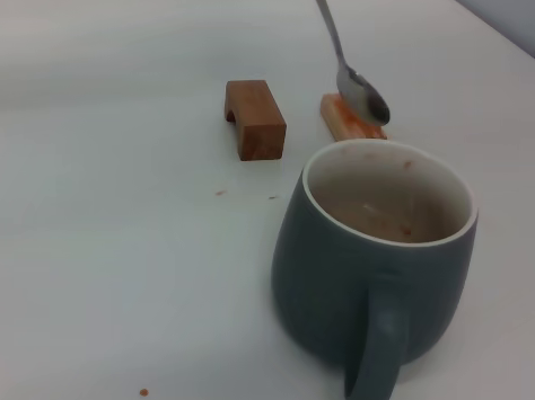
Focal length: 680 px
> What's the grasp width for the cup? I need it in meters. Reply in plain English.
About 0.089 meters.
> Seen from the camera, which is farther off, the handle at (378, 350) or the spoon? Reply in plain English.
It's the spoon.
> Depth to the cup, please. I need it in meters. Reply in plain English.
The depth is 0.302 meters.
